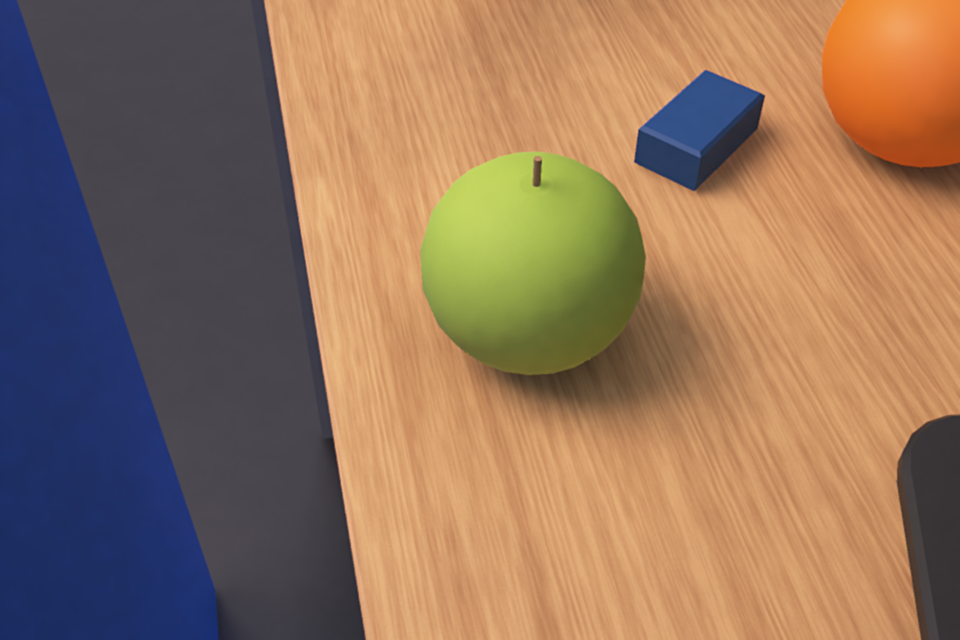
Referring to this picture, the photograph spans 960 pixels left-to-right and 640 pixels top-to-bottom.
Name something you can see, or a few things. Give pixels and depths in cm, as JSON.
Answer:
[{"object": "block", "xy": [698, 129], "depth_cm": 44.3}]

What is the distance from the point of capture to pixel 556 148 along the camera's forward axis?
46.6cm

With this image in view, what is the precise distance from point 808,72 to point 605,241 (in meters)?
0.211

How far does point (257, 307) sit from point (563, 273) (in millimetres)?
1263

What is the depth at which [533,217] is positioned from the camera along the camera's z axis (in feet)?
1.114

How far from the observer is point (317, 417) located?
1428mm

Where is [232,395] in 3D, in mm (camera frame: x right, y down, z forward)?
(-317, 97, 1451)

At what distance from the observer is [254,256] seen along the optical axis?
1623 millimetres

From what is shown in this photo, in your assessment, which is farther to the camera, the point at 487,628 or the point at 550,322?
the point at 550,322

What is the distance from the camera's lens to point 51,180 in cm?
73.4

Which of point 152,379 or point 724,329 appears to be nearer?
point 724,329

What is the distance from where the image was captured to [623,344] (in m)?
0.394

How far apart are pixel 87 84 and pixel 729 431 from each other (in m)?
1.754

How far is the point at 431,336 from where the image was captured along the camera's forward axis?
15.58 inches

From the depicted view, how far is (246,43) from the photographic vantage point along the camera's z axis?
78.04 inches

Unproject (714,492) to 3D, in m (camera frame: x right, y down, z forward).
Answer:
(0.073, 0.054, 0.352)

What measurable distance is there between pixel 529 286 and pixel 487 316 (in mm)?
17

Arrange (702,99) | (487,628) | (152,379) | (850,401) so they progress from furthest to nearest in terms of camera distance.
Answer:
(152,379) > (702,99) > (850,401) > (487,628)
